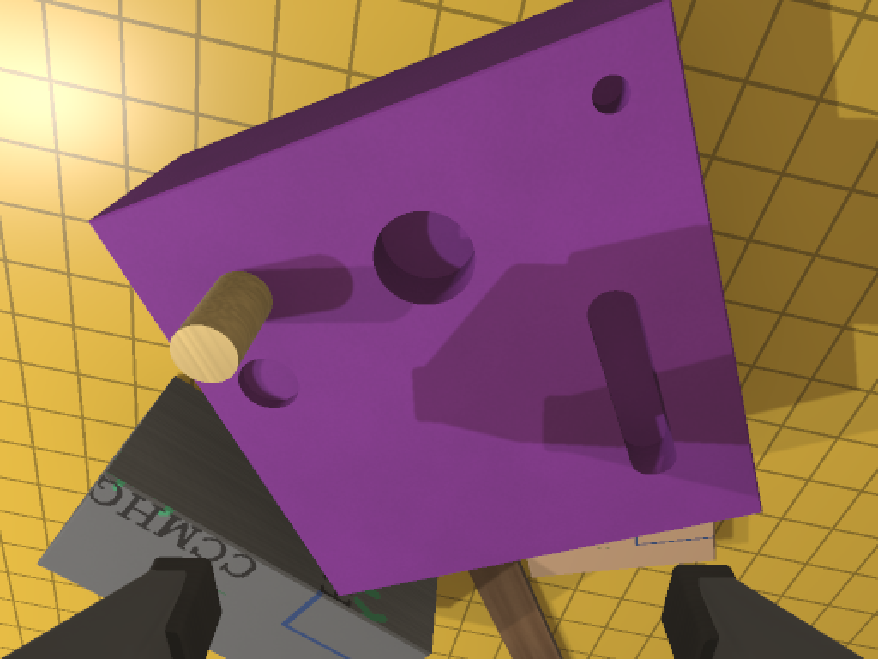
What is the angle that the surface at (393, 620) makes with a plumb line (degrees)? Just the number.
1
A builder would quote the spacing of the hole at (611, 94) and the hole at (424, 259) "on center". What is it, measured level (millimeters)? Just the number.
45
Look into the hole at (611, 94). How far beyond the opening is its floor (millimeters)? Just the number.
8
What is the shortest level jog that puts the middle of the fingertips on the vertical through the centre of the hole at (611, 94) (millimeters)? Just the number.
77
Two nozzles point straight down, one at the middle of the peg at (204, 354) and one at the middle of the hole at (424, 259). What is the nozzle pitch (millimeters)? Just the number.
39
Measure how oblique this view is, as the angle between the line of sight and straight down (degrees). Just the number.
31
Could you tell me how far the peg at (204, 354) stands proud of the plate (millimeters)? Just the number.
22
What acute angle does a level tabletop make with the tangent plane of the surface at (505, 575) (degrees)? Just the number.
0
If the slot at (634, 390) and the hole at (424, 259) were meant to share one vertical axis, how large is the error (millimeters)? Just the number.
54
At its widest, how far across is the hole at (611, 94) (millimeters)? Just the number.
7
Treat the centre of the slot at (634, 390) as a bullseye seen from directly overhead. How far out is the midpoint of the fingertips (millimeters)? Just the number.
41
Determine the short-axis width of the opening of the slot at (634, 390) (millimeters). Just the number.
10
